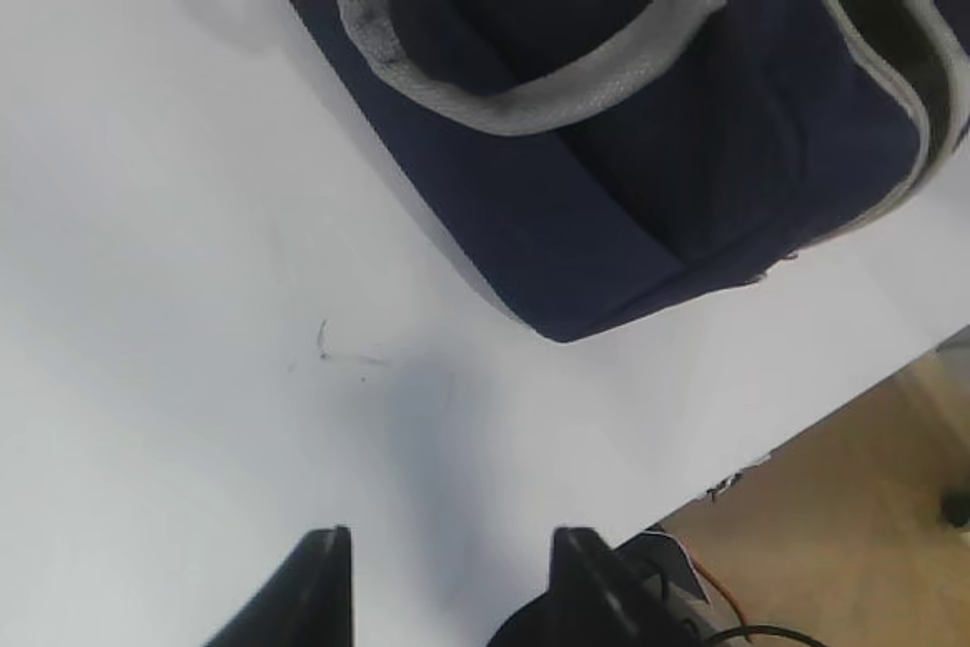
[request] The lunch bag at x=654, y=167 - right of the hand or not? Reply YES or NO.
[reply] YES
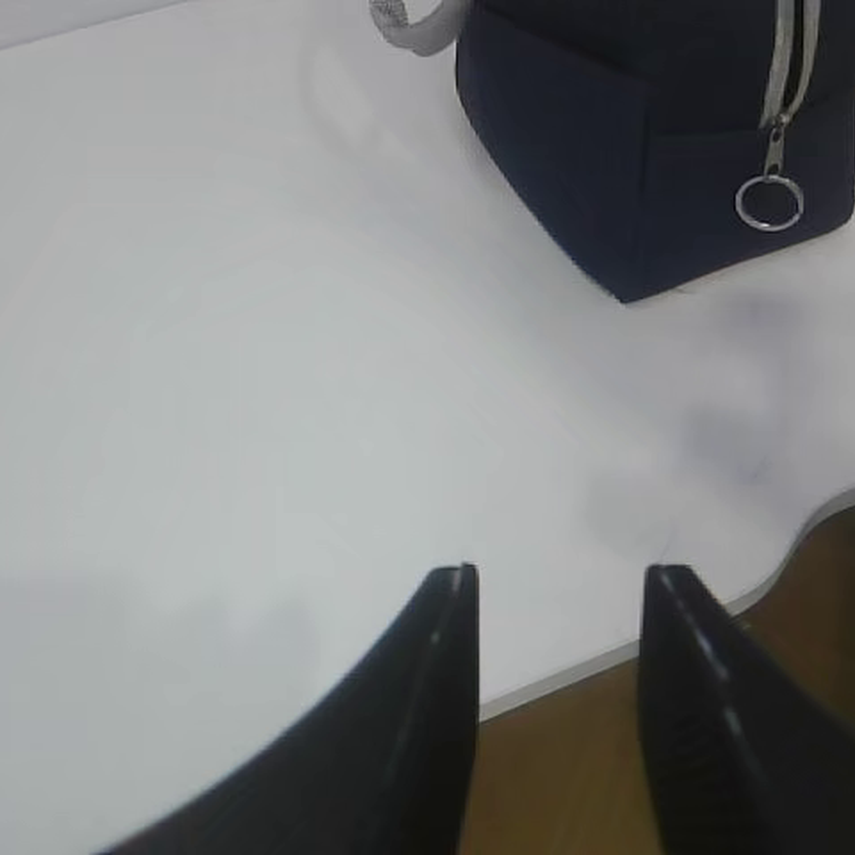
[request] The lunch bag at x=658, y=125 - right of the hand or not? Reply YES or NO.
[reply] YES
